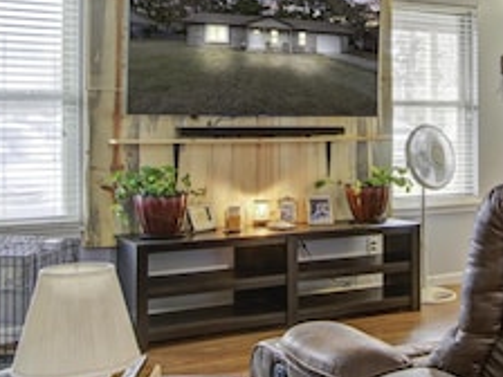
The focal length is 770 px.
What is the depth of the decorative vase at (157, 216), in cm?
444.9
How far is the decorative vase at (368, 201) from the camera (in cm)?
526.2
